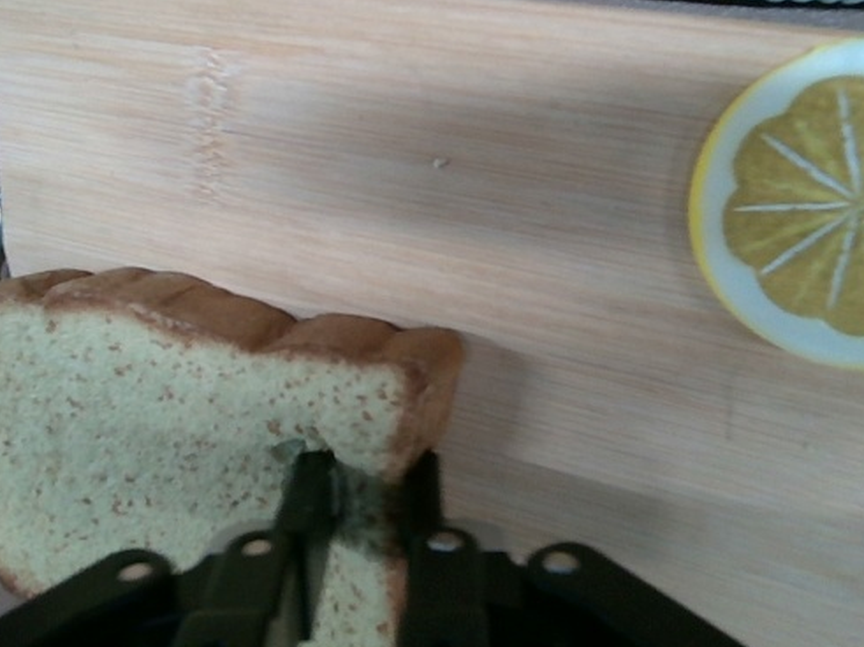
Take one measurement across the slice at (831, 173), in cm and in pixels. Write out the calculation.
Real size ~ 5.8 cm
Endpoints: (831, 46), (831, 363)
Apparent size = 363 - 46 = 317 px
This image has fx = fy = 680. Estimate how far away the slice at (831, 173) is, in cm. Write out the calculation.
Depth = focal length * real size / apparent size = 680 * 5.8 / 317 = 12.4 cm
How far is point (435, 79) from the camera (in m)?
0.142
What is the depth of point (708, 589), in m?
0.149
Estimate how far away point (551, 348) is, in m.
0.147
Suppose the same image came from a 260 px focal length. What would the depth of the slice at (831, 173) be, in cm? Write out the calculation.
Depth = focal length * real size / apparent size = 260 * 5.8 / 317 = 4.8 cm
